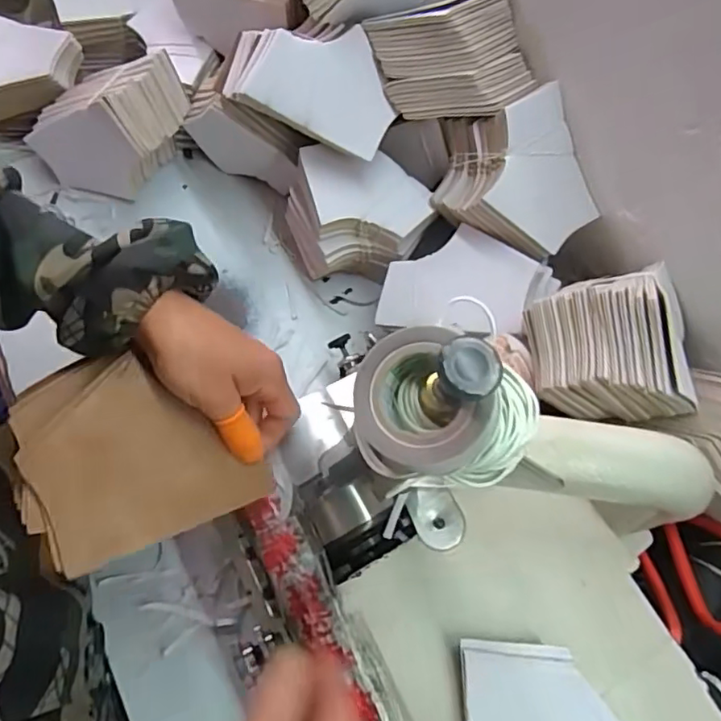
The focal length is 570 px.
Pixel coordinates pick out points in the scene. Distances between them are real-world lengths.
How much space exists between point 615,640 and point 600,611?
1.8 cm

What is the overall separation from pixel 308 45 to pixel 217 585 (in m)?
0.47

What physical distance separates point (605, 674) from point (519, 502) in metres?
0.11

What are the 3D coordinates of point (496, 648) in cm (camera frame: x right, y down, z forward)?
(8.0, 16.9, 37.9)

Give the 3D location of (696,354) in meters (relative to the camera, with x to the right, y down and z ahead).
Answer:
(0.289, -0.011, 0.521)

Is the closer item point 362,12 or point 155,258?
point 155,258

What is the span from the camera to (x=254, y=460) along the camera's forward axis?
37.8 centimetres

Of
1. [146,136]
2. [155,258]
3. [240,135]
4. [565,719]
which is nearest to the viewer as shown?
[155,258]

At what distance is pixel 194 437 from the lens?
0.36m

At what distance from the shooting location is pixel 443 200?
53.6 centimetres

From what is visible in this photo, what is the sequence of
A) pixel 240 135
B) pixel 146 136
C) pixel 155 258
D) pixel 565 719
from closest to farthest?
pixel 155 258 < pixel 565 719 < pixel 146 136 < pixel 240 135

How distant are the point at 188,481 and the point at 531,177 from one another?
1.228 ft

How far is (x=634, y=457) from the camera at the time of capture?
1.062 feet

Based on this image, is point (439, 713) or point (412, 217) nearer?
point (439, 713)

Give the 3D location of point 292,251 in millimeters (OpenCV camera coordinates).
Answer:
(-77, -125, 625)

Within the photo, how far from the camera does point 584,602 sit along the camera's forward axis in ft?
1.37

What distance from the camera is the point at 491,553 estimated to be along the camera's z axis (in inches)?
16.48

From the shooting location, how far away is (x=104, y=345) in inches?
13.33

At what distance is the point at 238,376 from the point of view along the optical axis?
13.82 inches

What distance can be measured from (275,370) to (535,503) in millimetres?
208

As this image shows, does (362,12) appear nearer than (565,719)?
No

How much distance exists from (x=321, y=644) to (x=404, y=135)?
467mm

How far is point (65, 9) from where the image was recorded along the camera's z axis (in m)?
0.58
